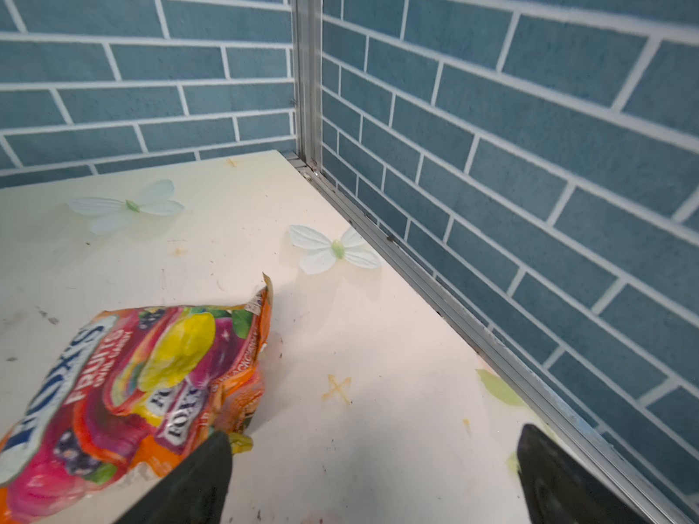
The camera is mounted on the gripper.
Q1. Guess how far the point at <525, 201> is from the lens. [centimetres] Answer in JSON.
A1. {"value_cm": 24.9}

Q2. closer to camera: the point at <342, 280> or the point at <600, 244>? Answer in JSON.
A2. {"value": "point at <600, 244>"}

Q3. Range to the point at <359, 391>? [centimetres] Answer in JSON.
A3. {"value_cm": 22.2}

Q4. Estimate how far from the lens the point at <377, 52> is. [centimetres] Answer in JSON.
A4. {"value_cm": 35.8}

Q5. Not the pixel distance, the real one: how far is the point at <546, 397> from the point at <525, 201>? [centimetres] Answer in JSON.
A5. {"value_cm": 16.1}

